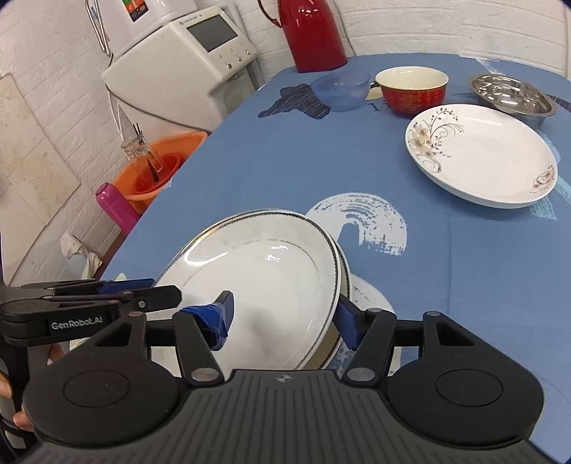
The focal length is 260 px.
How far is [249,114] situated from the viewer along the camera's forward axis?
0.51 metres

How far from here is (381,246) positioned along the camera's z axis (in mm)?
217

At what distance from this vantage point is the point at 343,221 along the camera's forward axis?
9.78 inches

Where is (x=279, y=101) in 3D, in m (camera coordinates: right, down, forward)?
(-0.012, -0.266, 0.497)

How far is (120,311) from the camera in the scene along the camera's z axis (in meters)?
0.14

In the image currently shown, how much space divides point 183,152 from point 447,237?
0.80 metres

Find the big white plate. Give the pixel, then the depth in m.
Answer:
(264,281), 0.183 m

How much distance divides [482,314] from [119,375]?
210mm

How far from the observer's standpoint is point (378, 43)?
0.55 metres

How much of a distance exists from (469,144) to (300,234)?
24.1 centimetres

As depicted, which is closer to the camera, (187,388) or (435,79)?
(187,388)

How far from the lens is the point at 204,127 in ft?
2.35

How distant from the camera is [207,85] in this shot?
591mm

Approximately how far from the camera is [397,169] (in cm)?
26.8

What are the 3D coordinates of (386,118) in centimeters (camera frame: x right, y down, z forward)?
(14.7, -16.6, 34.2)

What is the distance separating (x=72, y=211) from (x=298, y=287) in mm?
910

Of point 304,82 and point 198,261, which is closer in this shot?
point 198,261

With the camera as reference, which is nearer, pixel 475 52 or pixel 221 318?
pixel 221 318
